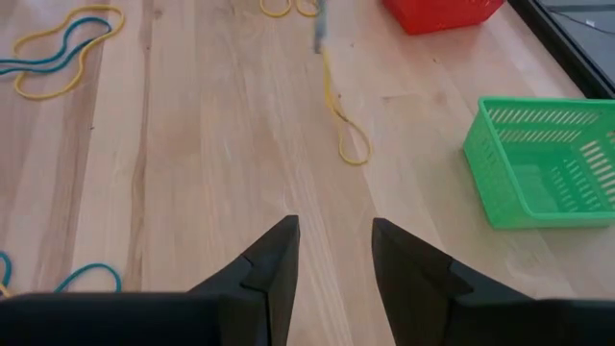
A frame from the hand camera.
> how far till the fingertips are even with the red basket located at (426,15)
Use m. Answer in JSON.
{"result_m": 0.313}
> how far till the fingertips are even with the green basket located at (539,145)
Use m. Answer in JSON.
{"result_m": 0.209}
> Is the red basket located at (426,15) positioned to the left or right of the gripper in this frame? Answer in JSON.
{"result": "right"}
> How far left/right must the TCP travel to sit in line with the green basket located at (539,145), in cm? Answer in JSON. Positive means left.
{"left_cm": -22.4}
